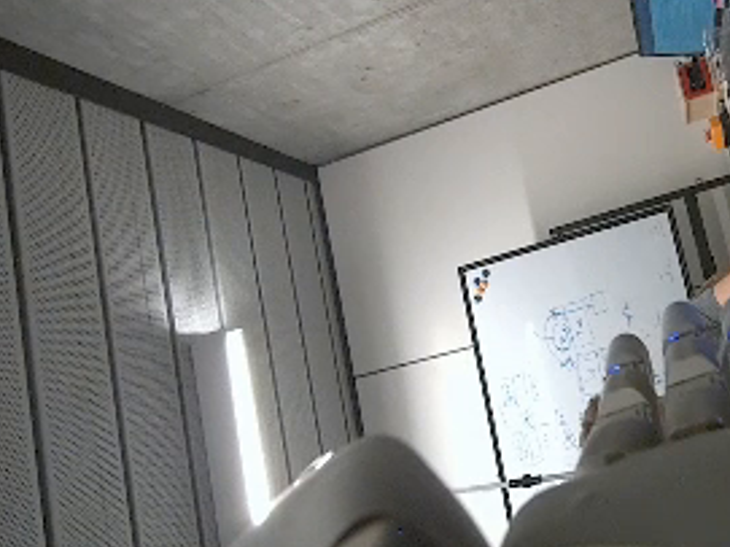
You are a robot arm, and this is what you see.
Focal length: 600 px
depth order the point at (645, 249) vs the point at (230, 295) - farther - The point at (230, 295)
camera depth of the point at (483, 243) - 2.4 m
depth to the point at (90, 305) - 1.8 m
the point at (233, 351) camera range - 2.0 m
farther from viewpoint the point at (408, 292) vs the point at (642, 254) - The point at (408, 292)
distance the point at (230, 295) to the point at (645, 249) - 1.4 m
